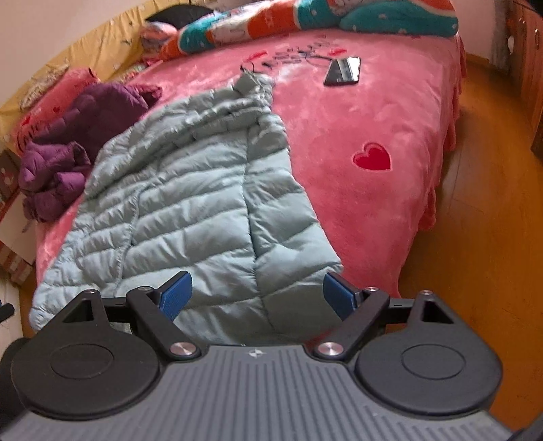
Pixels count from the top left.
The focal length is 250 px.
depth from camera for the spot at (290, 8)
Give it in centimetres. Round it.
approximately 63 cm
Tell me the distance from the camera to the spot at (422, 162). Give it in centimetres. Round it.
approximately 26 cm
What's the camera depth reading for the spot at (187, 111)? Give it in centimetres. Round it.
approximately 37 cm
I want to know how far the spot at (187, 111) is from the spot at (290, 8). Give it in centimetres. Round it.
approximately 65 cm
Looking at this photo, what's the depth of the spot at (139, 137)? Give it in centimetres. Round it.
approximately 38 cm
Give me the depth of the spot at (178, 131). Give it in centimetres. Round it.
approximately 33 cm
